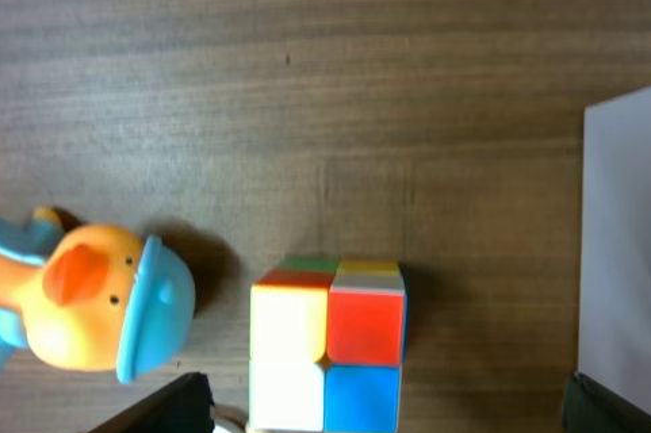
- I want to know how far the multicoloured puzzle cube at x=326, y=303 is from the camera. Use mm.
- Looks like 143 mm.
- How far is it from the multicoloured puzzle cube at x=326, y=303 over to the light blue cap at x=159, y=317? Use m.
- 0.063 m or so.
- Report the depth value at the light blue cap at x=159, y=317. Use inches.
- The light blue cap at x=159, y=317 sits about 6.1 in away.
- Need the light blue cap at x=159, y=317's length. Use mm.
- Estimated 44 mm.
